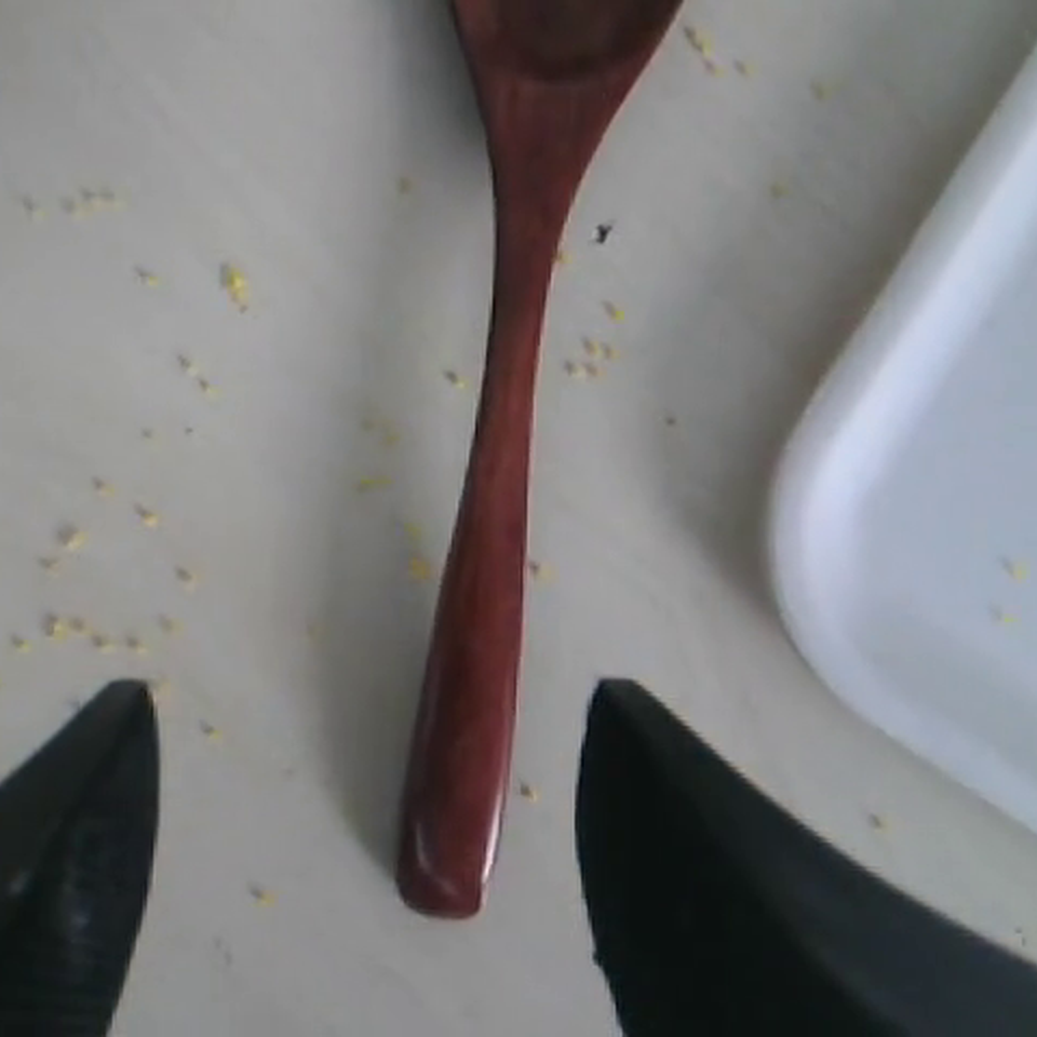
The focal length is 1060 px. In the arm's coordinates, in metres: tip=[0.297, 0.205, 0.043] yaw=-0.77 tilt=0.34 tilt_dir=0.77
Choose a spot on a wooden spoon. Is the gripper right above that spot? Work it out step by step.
Wooden spoon: at (551, 63)
Where the gripper would land: (365, 664)
Gap right in the image ~ 0.026 m
Gap up in the image ~ 0.095 m
Image right, in the arm's axes = (cos(yaw), sin(yaw)) = (cos(-0.77), sin(-0.77)) = (0.718, -0.696)
Image up, in the arm's axes = (-sin(yaw), cos(yaw)) = (0.696, 0.718)
Move = gap right * image right + gap up * image up = 0.026 * (0.718, -0.696) + 0.095 * (0.696, 0.718) = (0.085, 0.050) m
Goal = tip + move = (0.297, 0.205) + (0.085, 0.050) = (0.382, 0.255) m
Distance to move = sqrt(0.085**2 + 0.050**2) = 0.099 m
Lined up (within 0.02 m)? 0.099 >= 0.02, so no
